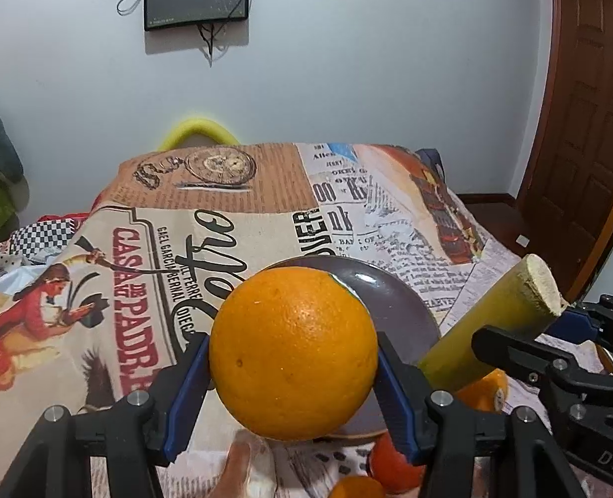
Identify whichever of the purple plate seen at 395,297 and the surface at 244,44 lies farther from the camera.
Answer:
the surface at 244,44
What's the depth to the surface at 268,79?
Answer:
about 110.9 centimetres
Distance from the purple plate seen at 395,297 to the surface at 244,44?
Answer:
about 114.9 centimetres
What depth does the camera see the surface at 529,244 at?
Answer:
about 152.0 centimetres
